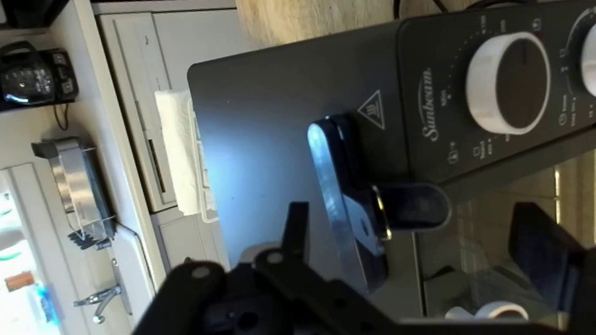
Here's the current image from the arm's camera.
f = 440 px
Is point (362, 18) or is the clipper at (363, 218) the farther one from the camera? Point (362, 18).
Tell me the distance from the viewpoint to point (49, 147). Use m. 1.467m.
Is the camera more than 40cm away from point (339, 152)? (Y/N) N.
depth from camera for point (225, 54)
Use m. 1.436m.
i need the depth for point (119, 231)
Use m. 1.496m.
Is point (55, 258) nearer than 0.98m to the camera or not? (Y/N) N.
